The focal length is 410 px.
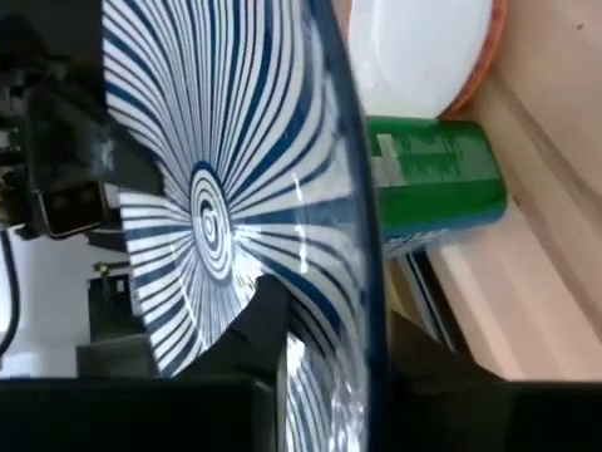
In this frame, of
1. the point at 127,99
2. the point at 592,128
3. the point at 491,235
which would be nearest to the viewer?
the point at 127,99

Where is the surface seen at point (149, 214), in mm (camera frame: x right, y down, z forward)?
(-79, -6, 206)

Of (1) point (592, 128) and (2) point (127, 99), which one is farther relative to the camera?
(1) point (592, 128)

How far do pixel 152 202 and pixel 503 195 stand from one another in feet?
1.07

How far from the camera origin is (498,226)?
0.41 metres

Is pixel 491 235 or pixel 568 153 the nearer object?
pixel 568 153

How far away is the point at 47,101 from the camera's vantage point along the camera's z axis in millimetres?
192

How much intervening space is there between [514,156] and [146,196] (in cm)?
33.3

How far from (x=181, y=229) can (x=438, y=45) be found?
0.37 m

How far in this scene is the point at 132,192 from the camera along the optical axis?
213 millimetres

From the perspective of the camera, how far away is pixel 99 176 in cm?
20.8

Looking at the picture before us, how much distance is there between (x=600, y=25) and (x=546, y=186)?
12.3 centimetres

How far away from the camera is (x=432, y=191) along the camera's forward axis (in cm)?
35.7

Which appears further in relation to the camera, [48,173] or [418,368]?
[48,173]

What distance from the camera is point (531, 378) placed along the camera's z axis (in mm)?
389

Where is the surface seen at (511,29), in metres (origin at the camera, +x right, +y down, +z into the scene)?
(0.185, -0.173, 0.370)

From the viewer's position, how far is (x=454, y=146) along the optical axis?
385mm

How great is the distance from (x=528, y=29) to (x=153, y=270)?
1.184 feet

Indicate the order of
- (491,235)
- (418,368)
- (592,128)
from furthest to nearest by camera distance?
(491,235), (592,128), (418,368)

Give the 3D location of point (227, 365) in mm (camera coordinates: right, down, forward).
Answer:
(-11, 21, 61)

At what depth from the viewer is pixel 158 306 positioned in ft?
0.69

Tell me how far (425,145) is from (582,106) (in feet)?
0.38

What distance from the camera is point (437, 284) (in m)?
0.49
